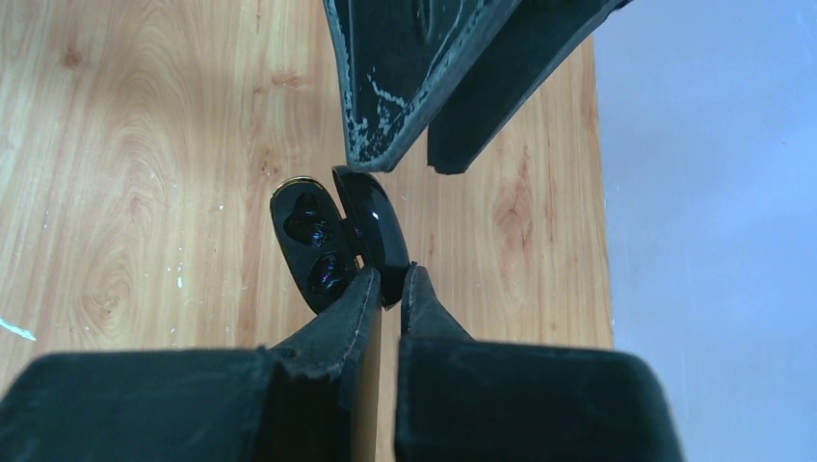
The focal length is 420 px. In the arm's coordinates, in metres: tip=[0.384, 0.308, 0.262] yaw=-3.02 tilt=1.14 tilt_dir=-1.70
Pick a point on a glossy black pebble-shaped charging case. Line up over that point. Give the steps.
Glossy black pebble-shaped charging case: pixel (325, 240)
Spot straight below the gripper: (272, 299)
Error right in the image ≈ -0.024 m, ignoring height (the point only appears right of the landing spot because of the viewpoint)
Error up in the image ≈ 0.012 m
Image right, in the arm's axes = (cos(yaw), sin(yaw)) = (cos(-3.02), sin(-3.02)) = (-0.993, -0.121)
Image up, in the arm's axes = (-sin(yaw), cos(yaw)) = (0.121, -0.993)
Move = error right · image right + error up · image up = -0.024 · (-0.993, -0.121) + 0.012 · (0.121, -0.993) = (0.025, -0.009) m
Target = tip + move = (0.384, 0.308) + (0.025, -0.009) = (0.409, 0.299) m
Length of the move = √(0.025² + (-0.009)²) = 0.027 m
Already lined up (within 0.02 m)? 0.027 ≥ 0.02, so no
